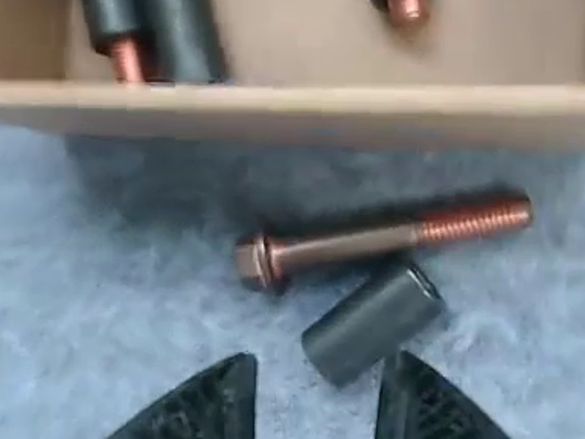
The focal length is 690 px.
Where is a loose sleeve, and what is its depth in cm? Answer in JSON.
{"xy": [370, 322], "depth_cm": 16.8}
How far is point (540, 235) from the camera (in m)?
0.172
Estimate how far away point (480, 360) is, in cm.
17.5
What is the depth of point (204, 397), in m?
0.107
